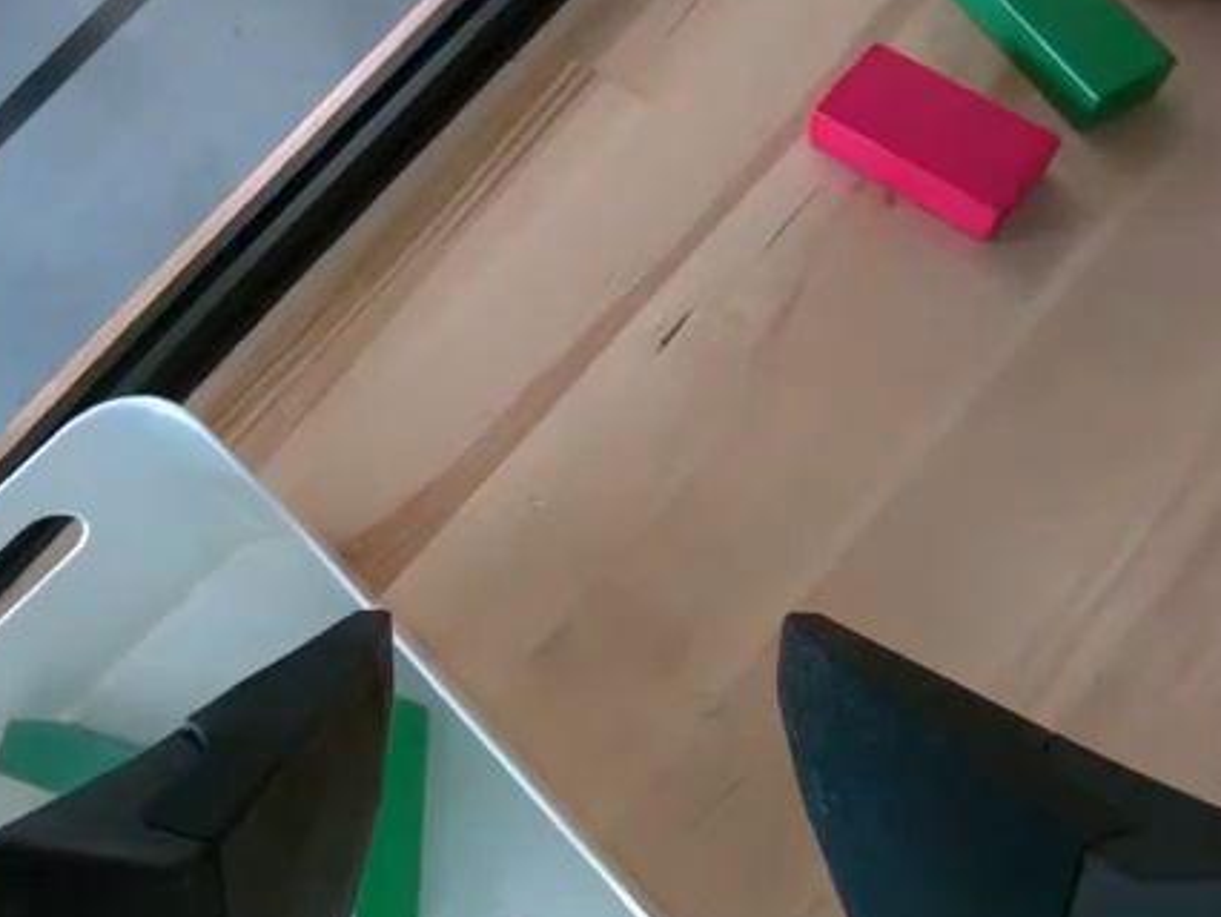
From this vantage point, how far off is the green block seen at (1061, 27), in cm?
I'd estimate 26.0cm.
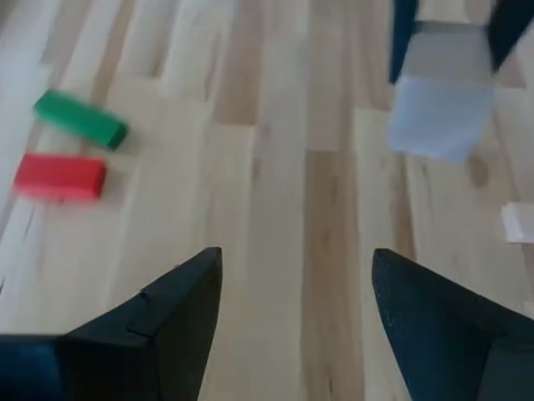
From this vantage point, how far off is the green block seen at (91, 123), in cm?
I'd estimate 29.4cm.
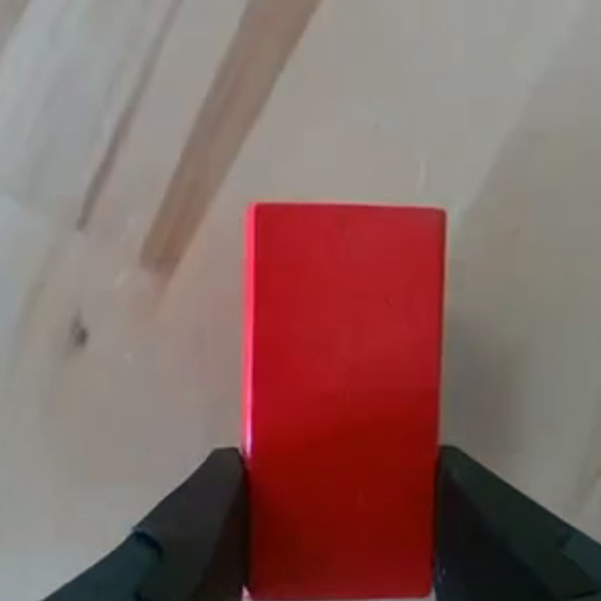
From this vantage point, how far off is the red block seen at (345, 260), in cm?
I'd estimate 9.5cm.
